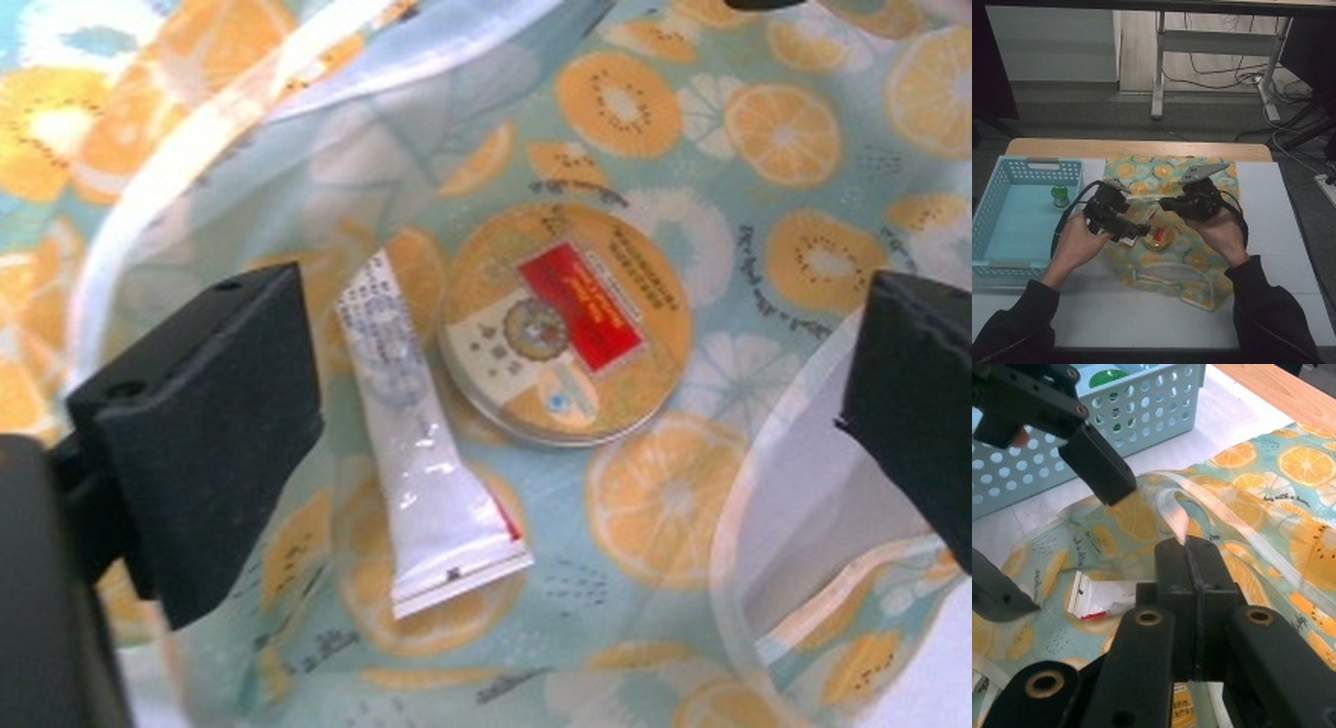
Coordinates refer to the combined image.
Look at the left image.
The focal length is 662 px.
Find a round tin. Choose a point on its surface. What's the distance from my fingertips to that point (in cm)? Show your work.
Where the fingertips would meet: at (566, 335), depth ~ 10.8 cm
Round tin: at (569, 322), depth ~ 17.9 cm
Ahead = object depth - fingertip depth = 17.9 - 10.8 = 7.1 cm
Right of the fingertips ~ 0.4 cm
Down from the fingertips ~ -0.7 cm
Distance = sqrt(ahead**2 + right**2 + down**2) = sqrt(7.1**2 + 0.4**2 + (-0.7)**2) = 7.1 cm
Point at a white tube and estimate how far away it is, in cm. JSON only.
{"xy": [418, 456], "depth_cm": 16.5}
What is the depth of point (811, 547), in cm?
19.5
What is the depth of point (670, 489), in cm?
19.1
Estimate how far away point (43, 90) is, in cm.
19.2
